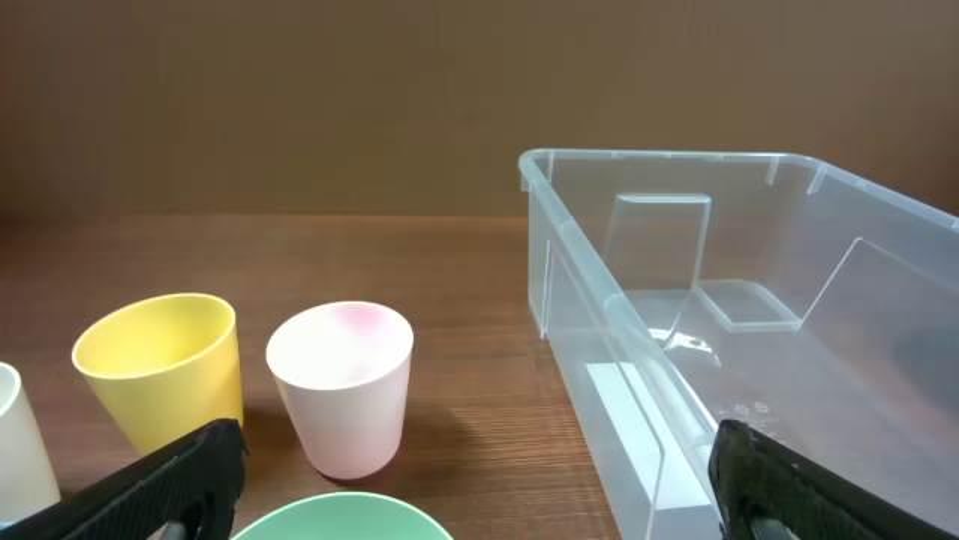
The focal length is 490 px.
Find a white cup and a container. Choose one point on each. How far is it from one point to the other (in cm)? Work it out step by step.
White cup: pixel (340, 347), depth: about 30.2 cm
Container: pixel (743, 276), depth: about 49.2 cm
Difference across the image: about 35.7 cm
Depth difference = 49.2 - 30.2 = 19.0 cm
Straight-line distance = sqrt(difference across the image^2 + depth difference^2) = sqrt(35.7^2 + 19.0^2) = 40.4 cm
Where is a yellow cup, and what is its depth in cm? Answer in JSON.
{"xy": [155, 353], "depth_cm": 29.6}
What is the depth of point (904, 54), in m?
0.568
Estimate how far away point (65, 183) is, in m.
0.564
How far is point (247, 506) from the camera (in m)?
0.266
